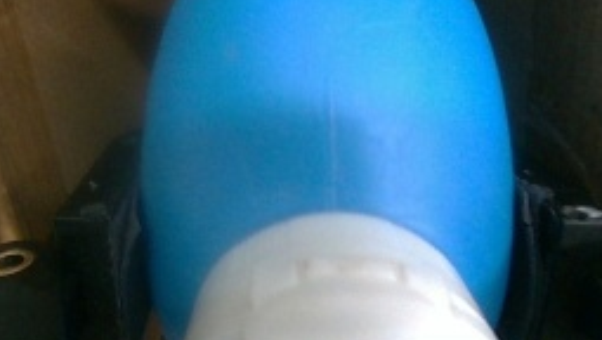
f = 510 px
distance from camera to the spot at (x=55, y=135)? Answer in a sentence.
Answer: The spot at (x=55, y=135) is at a depth of 7.7 cm.
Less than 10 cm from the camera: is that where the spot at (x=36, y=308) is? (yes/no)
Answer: yes
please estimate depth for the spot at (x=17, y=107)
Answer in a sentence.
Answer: From where the picture was taken, the spot at (x=17, y=107) is about 8.3 cm away.
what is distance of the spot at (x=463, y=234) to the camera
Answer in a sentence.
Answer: Measured from the camera, the spot at (x=463, y=234) is 7.7 cm away.
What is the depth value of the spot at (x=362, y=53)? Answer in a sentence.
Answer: The camera is separated from the spot at (x=362, y=53) by 7.4 cm.
